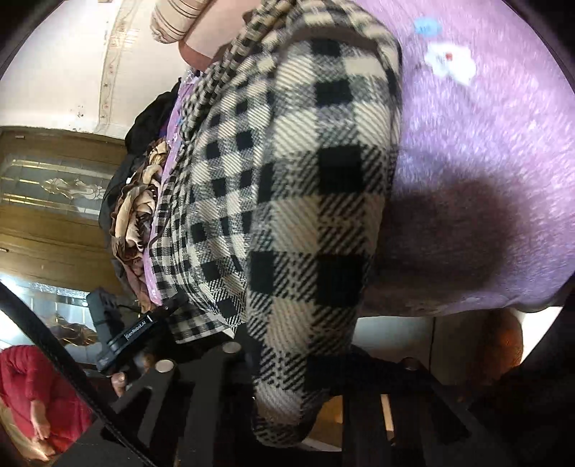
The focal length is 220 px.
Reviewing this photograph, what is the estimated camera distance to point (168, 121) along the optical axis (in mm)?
736

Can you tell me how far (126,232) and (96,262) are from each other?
0.673 metres

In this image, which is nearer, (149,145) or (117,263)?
(117,263)

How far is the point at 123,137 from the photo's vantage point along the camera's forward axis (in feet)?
3.451

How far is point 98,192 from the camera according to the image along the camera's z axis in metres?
0.949

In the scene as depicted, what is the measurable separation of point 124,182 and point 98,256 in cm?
64.3

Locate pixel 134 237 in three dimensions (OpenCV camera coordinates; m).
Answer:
(-0.462, -0.030, 0.569)

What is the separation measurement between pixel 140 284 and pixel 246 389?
0.745 meters

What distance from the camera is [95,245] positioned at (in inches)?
35.87

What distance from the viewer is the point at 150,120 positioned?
0.750 metres

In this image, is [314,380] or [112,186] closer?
[314,380]

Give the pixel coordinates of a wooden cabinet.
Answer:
(40, 230)

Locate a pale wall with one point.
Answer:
(72, 65)

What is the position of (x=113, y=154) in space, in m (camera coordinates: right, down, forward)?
(-1.108, -0.599, 1.015)

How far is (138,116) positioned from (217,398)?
3.913 ft

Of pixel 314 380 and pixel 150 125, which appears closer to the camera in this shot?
pixel 314 380

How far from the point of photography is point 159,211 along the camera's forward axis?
33.8 centimetres

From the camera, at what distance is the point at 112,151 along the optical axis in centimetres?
101.3

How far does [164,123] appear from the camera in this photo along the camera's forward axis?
0.766m
